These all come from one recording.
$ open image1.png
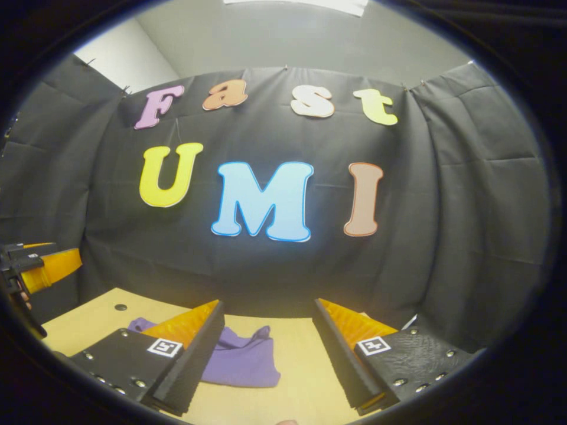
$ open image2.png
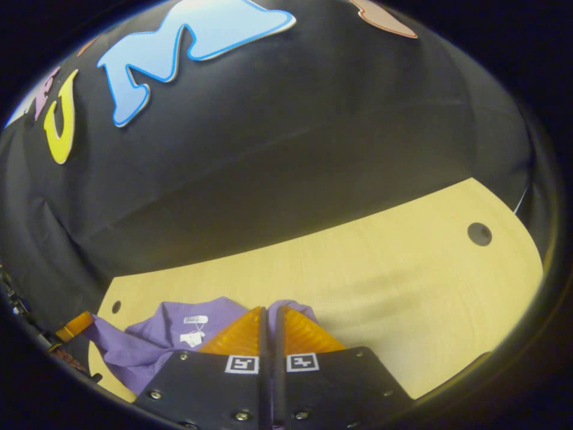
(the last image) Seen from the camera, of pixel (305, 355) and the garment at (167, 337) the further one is the garment at (167, 337).
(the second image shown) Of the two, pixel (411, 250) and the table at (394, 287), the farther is pixel (411, 250).
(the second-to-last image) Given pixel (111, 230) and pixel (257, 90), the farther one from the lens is pixel (257, 90).
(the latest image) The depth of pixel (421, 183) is 280 mm.
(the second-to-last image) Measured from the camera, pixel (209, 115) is 687 mm away.
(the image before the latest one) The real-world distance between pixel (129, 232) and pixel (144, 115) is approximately 692 mm.
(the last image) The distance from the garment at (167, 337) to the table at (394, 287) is 360 mm.
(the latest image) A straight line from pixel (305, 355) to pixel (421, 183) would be 347 mm long.
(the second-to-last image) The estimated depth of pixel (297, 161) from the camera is 653 mm.
